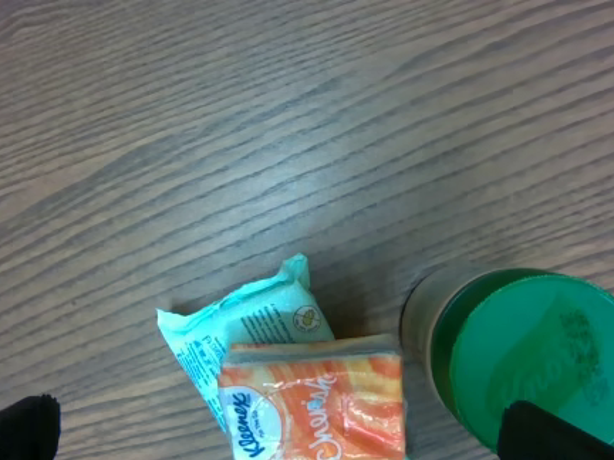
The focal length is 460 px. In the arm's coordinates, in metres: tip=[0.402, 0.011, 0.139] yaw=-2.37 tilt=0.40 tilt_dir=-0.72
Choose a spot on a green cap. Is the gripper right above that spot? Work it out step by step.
Green cap: pixel (549, 347)
Spot straight below the gripper: (291, 324)
Error right in the image ~ 0.087 m
Error up in the image ~ 0.002 m
Image right, in the arm's axes = (cos(yaw), sin(yaw)) = (cos(-2.37), sin(-2.37)) = (-0.717, -0.697)
Image up, in the arm's axes = (-sin(yaw), cos(yaw)) = (0.697, -0.717)
Move = error right * image right + error up * image up = 0.087 * (-0.717, -0.697) + 0.002 * (0.697, -0.717) = (-0.061, -0.062) m
Goal = tip + move = (0.402, 0.011) + (-0.061, -0.062) = (0.341, -0.051) m
Distance to move = sqrt((-0.061)**2 + (-0.062)**2) = 0.087 m
Lined up (within 0.02 m)? 0.087 >= 0.02, so no
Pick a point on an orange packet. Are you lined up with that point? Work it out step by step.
Orange packet: pixel (309, 395)
Spot straight below the gripper: (291, 324)
Error right in the image ~ 0.008 m
Error up in the image ~ -0.026 m
Image right, in the arm's axes = (cos(yaw), sin(yaw)) = (cos(-2.37), sin(-2.37)) = (-0.717, -0.697)
Image up, in the arm's axes = (-sin(yaw), cos(yaw)) = (0.697, -0.717)
Move = error right * image right + error up * image up = 0.008 * (-0.717, -0.697) + (-0.026) * (0.697, -0.717) = (-0.024, 0.013) m
Goal = tip + move = (0.402, 0.011) + (-0.024, 0.013) = (0.378, 0.024) m
Distance to move = sqrt((-0.024)**2 + 0.013**2) = 0.027 m
Lined up (within 0.02 m)? 0.027 >= 0.02, so no
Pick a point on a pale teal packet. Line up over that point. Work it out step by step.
Pale teal packet: pixel (267, 313)
Spot straight below the gripper: (291, 324)
Error right in the image ~ -0.011 m
Error up in the image ~ 0.005 m
Image right, in the arm's axes = (cos(yaw), sin(yaw)) = (cos(-2.37), sin(-2.37)) = (-0.717, -0.697)
Image up, in the arm's axes = (-sin(yaw), cos(yaw)) = (0.697, -0.717)
Move = error right * image right + error up * image up = -0.011 * (-0.717, -0.697) + 0.005 * (0.697, -0.717) = (0.011, 0.004) m
Goal = tip + move = (0.402, 0.011) + (0.011, 0.004) = (0.413, 0.015) m
Distance to move = sqrt(0.011**2 + 0.004**2) = 0.012 m
Already lined up (within 0.02 m)? 0.012 < 0.02, so yes
